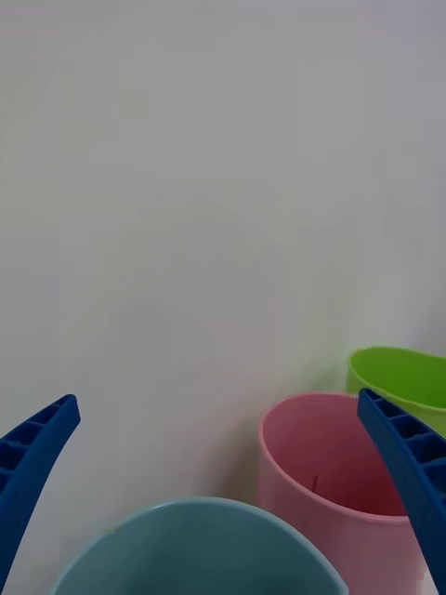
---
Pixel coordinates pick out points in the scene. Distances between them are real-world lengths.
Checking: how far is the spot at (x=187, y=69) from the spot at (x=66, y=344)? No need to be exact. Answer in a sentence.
The spot at (x=187, y=69) and the spot at (x=66, y=344) sit about 21 cm from each other.
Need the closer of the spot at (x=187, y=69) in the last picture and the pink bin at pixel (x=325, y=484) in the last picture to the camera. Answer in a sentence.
The nearer to the camera, of the spot at (x=187, y=69) in the last picture and the pink bin at pixel (x=325, y=484) in the last picture, is the spot at (x=187, y=69) in the last picture.
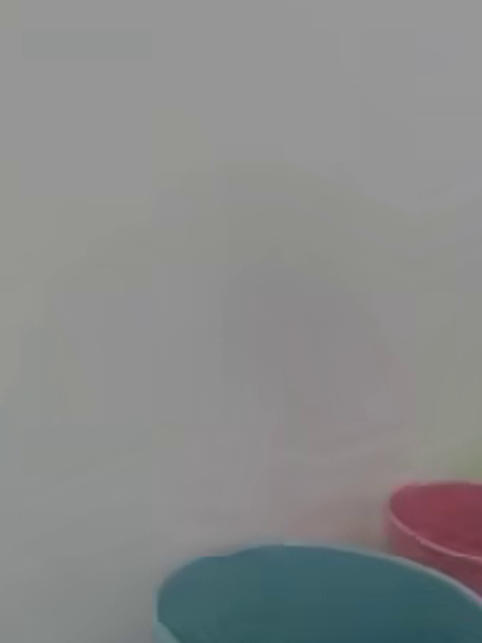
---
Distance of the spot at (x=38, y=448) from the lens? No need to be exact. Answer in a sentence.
Looking through the camera, the spot at (x=38, y=448) is about 43 cm away.
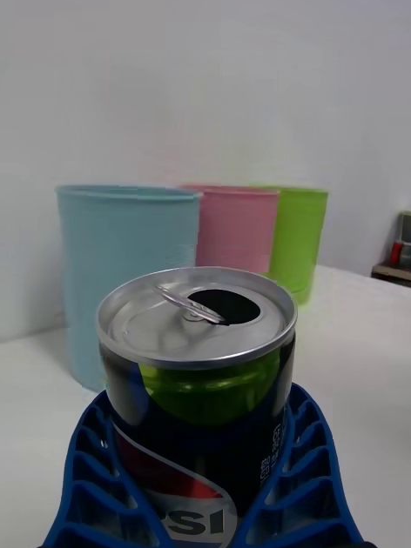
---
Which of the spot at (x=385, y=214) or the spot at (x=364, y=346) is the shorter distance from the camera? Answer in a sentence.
When the spot at (x=385, y=214) and the spot at (x=364, y=346) are compared by distance to the camera, the closer is the spot at (x=364, y=346).
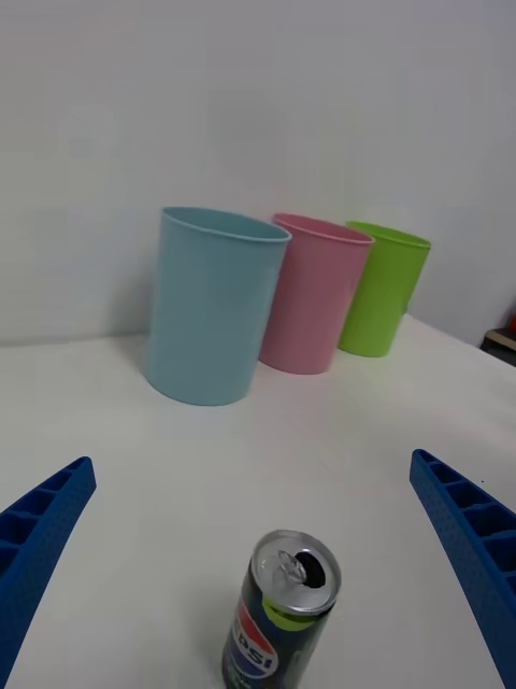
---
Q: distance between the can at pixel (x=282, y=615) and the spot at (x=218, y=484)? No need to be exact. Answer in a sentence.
The spot at (x=218, y=484) lies at a distance from the can at pixel (x=282, y=615) of about 21 cm.
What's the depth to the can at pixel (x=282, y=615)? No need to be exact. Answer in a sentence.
The camera sees the can at pixel (x=282, y=615) at a depth of 22 cm.
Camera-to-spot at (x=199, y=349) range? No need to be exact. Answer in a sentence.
Relative to the camera, the spot at (x=199, y=349) sits at a depth of 51 cm.
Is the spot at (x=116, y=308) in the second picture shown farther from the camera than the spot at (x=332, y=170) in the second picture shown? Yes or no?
no
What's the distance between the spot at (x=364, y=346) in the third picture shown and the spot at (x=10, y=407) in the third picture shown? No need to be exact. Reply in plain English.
Straight-line distance, the spot at (x=364, y=346) in the third picture shown to the spot at (x=10, y=407) in the third picture shown: 48 cm.
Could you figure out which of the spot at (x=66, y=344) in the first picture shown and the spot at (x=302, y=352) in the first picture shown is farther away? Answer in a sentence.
For the spot at (x=66, y=344) in the first picture shown versus the spot at (x=302, y=352) in the first picture shown, the deeper object is the spot at (x=302, y=352) in the first picture shown.
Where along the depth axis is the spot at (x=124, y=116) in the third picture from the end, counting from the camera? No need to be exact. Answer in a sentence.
The distance between the lens and the spot at (x=124, y=116) in the third picture from the end is 44 cm.
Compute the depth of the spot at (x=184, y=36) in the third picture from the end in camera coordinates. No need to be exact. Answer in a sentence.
Relative to the camera, the spot at (x=184, y=36) in the third picture from the end sits at a depth of 46 cm.
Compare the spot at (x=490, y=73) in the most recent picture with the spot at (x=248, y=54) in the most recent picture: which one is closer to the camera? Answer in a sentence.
Of the spot at (x=248, y=54) in the most recent picture and the spot at (x=490, y=73) in the most recent picture, the one nearer the lens is the spot at (x=248, y=54) in the most recent picture.
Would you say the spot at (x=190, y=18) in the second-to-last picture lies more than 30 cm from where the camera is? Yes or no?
yes
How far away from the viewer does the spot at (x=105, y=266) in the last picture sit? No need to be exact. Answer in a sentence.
The range from the camera to the spot at (x=105, y=266) in the last picture is 61 cm.
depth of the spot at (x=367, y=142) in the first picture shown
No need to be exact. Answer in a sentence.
From where the picture was taken, the spot at (x=367, y=142) in the first picture shown is about 43 cm away.
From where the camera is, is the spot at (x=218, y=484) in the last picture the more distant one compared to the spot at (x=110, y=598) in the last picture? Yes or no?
yes
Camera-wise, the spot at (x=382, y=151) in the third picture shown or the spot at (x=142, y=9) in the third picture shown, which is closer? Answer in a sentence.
Of the spot at (x=142, y=9) in the third picture shown and the spot at (x=382, y=151) in the third picture shown, the one nearer the lens is the spot at (x=142, y=9) in the third picture shown.
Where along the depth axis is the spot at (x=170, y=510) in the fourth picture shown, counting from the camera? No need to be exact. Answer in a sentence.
The distance between the lens and the spot at (x=170, y=510) in the fourth picture shown is 38 cm.
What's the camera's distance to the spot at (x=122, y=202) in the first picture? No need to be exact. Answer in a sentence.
The scene depth at the spot at (x=122, y=202) in the first picture is 25 cm.
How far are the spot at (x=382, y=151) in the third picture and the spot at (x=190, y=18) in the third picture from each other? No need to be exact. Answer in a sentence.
As the crow flies, the spot at (x=382, y=151) in the third picture to the spot at (x=190, y=18) in the third picture is 86 cm.
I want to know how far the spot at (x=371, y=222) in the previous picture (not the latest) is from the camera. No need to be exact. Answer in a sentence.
From where the picture was taken, the spot at (x=371, y=222) in the previous picture (not the latest) is about 124 cm away.
